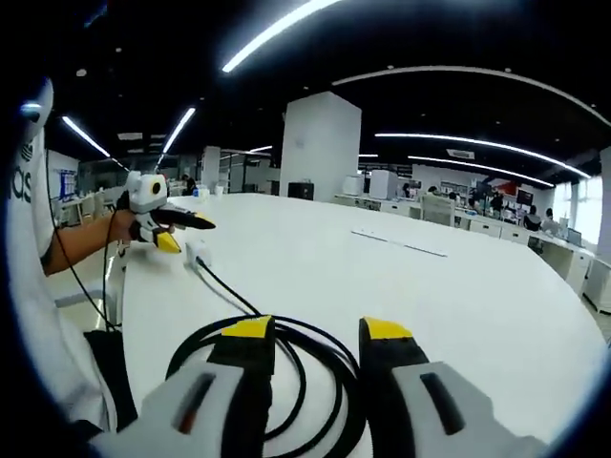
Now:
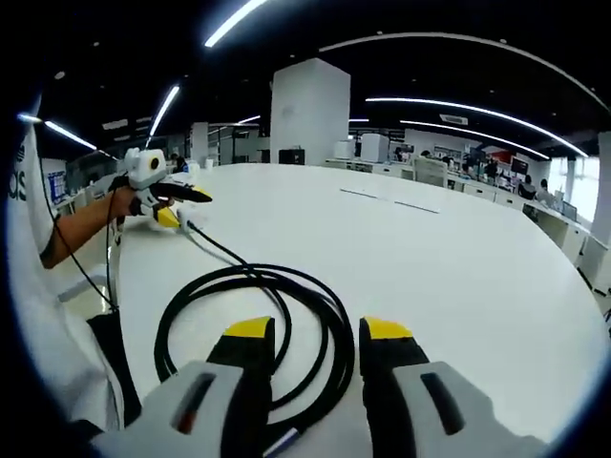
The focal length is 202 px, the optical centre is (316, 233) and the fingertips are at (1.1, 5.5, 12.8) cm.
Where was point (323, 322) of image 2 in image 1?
[337, 378]
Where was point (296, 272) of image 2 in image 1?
[308, 325]
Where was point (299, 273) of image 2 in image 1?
[310, 327]
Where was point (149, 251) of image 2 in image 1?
[153, 280]
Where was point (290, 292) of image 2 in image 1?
[303, 345]
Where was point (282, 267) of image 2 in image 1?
[293, 319]
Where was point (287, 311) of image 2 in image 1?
[301, 365]
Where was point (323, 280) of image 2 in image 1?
[334, 333]
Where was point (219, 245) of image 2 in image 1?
[228, 288]
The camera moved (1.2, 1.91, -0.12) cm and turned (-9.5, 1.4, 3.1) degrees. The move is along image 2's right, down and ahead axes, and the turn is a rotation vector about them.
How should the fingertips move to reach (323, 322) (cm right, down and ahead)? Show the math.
Match in image 1: (337, 378)
Lens distortion: too large to triangulate
Estimated depth ≈ 14.0 cm
Right of the camera ≈ 0.5 cm
Down from the camera ≈ 6.6 cm
From the fingertips = (right, down, depth) - fingertips = (0.5, 6.6, 14.0) - (1.1, 5.5, 12.8) = (-0.6, 1.1, 1.2) cm
Is that point where the fingertips would close? maybe
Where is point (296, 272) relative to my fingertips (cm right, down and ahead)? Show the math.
Match in image 1: (308, 325)
Lens distortion: too large to triangulate
Estimated depth ≈ 18.7 cm
Right of the camera = (x - centre x) · depth / focal length = (296 - 316) · 18.7 / 202 = -1.9 cm
Down from the camera = (y - centre y) · depth / focal length = (272 - 233) · 18.7 / 202 = 3.6 cm
From the fingertips = (right, down, depth) - fingertips = (-1.9, 3.6, 18.7) - (1.1, 5.5, 12.8) = (-3.0, -1.9, 5.9) cm
Is that point where the fingertips would close? no
